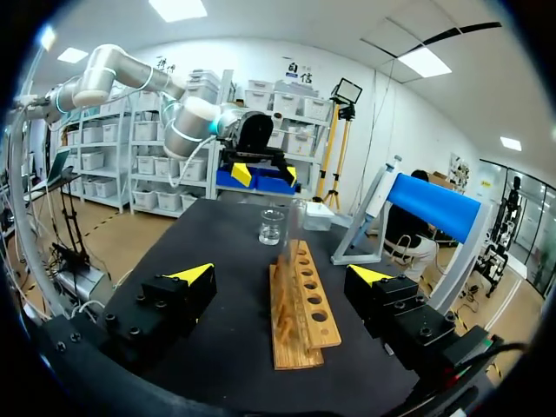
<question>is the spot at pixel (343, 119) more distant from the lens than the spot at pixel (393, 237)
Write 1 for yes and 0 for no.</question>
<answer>1</answer>
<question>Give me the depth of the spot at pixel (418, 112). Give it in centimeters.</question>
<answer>232 centimeters</answer>
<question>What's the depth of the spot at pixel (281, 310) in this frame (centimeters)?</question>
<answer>25 centimeters</answer>
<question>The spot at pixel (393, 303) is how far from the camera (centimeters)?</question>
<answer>6 centimeters</answer>
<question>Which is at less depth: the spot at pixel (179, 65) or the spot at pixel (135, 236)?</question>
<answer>the spot at pixel (135, 236)</answer>
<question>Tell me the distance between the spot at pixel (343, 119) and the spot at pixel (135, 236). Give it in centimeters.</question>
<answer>292 centimeters</answer>
